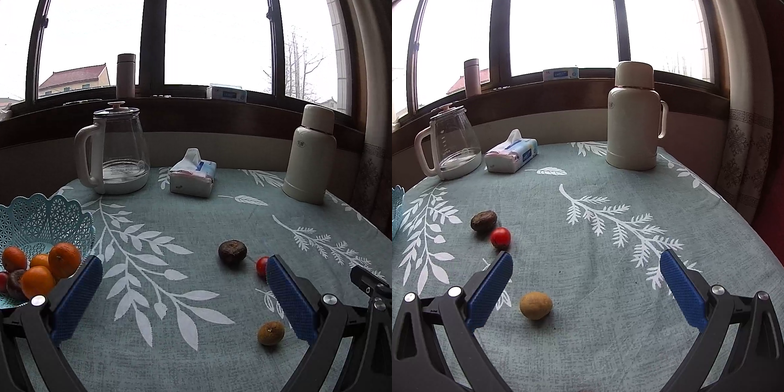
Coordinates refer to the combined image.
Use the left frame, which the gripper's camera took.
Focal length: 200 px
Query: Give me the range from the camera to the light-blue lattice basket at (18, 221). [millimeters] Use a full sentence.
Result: In this image, the depth of the light-blue lattice basket at (18, 221) is roughly 237 millimeters.
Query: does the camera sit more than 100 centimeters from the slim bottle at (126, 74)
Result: nope
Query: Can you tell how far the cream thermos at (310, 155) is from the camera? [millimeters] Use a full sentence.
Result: The distance between the lens and the cream thermos at (310, 155) is 434 millimeters.
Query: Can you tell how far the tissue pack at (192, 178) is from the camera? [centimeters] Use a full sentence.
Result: Along the camera's viewing axis, the tissue pack at (192, 178) is 44 centimeters out.
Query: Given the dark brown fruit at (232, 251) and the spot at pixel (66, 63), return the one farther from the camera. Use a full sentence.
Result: Of the pair the dark brown fruit at (232, 251) and the spot at pixel (66, 63), the one farther out is the spot at pixel (66, 63).
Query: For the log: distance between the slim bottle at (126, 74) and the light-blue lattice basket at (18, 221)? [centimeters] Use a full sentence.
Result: Taking depth into account, the slim bottle at (126, 74) and the light-blue lattice basket at (18, 221) are 54 centimeters apart.
